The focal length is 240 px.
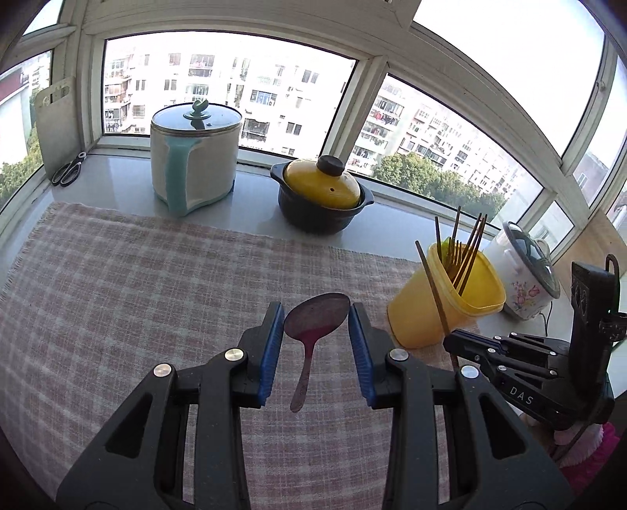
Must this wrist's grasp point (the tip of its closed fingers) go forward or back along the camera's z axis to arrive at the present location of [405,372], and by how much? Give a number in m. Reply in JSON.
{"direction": "back", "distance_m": 0.063}

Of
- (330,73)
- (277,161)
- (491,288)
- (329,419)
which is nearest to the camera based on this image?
(329,419)

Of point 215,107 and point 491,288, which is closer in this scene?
point 491,288

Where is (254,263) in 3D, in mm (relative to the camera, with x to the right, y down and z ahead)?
(-90, 23, 357)

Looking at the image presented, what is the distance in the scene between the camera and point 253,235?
395 mm

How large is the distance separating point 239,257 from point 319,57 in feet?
1.423

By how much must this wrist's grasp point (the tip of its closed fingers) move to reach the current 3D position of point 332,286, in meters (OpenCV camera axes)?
(0.028, 0.025, 0.244)

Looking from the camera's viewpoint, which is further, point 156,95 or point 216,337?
point 156,95

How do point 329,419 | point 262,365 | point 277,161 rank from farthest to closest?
point 277,161 > point 329,419 > point 262,365

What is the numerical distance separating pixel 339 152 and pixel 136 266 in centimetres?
47.1

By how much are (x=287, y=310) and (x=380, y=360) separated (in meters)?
0.258

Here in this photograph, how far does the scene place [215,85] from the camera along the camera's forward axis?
41.8 cm

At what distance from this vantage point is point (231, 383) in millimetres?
64

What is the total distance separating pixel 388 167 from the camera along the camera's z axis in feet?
1.998

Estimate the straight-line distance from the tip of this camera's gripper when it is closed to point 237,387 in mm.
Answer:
71

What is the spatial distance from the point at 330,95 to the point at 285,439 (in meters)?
0.612

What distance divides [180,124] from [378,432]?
51.8cm

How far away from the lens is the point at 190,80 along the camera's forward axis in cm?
39.6

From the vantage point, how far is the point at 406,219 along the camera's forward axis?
608 mm

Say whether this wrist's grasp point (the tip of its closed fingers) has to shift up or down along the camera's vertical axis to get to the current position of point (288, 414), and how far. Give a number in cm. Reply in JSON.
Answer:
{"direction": "down", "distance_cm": 15.4}

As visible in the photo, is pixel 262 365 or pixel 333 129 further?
pixel 333 129

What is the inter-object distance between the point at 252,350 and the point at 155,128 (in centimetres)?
37.2

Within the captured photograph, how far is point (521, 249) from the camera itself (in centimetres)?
41.7

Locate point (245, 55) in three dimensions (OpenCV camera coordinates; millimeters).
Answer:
(-146, -406, 375)

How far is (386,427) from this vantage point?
0.783ft

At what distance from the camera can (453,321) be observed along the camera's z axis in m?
0.254

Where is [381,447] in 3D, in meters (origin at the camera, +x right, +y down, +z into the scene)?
(0.084, 0.249, 0.217)
